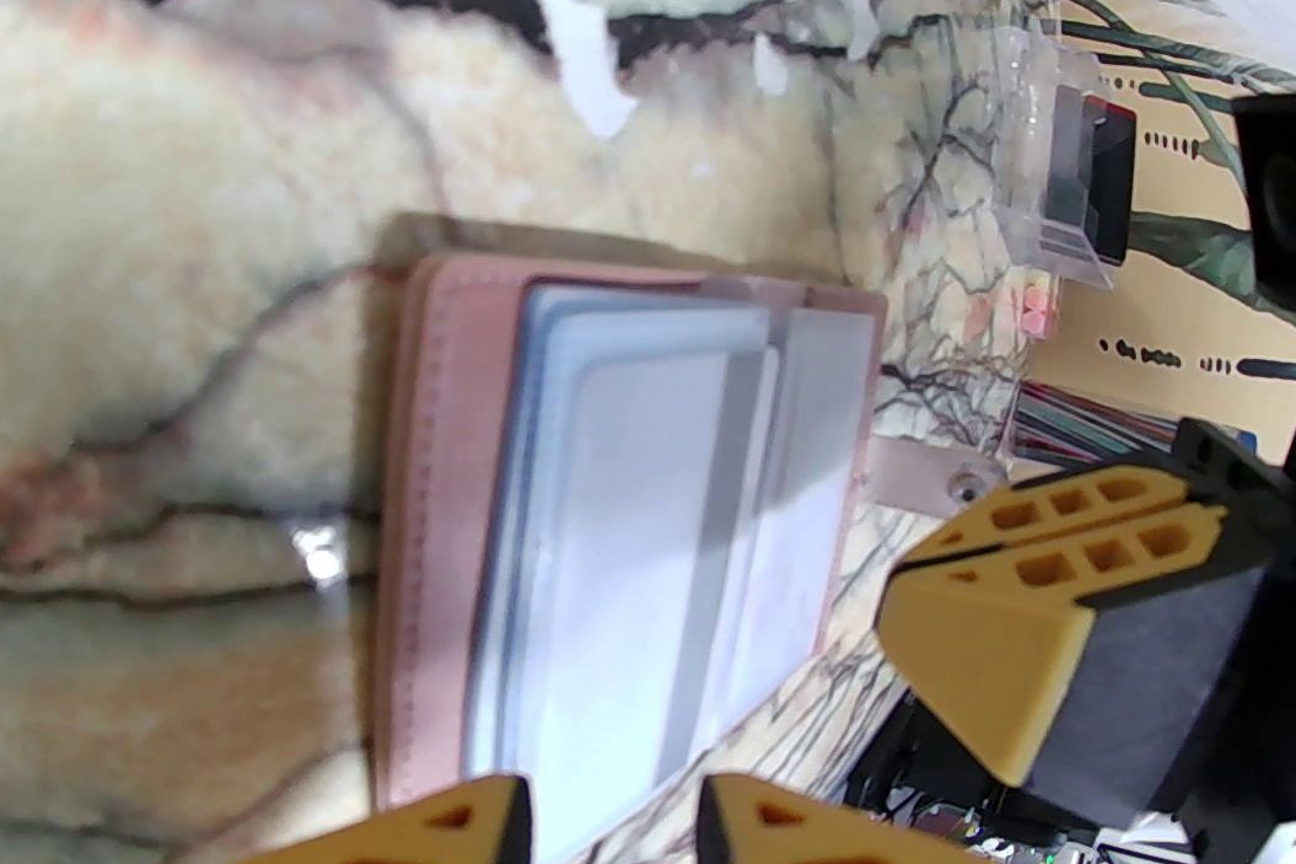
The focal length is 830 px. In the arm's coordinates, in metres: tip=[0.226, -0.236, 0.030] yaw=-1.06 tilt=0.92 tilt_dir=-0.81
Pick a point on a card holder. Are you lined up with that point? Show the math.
Card holder: pixel (625, 460)
Spot straight below the gripper: (464, 720)
Error right in the image ≈ 0.029 m
Error up in the image ≈ 0.030 m
Image right, in the arm's axes = (cos(yaw), sin(yaw)) = (cos(-1.06), sin(-1.06)) = (0.489, -0.872)
Image up, in the arm's axes = (-sin(yaw), cos(yaw)) = (0.872, 0.489)
Move = error right · image right + error up · image up = 0.029 · (0.489, -0.872) + 0.030 · (0.872, 0.489) = (0.040, -0.011) m
Target = tip + move = (0.226, -0.236) + (0.040, -0.011) = (0.266, -0.247) m
Distance to move = √(0.040² + (-0.011)²) = 0.041 m
Lined up (within 0.02 m)? 0.041 ≥ 0.02, so no
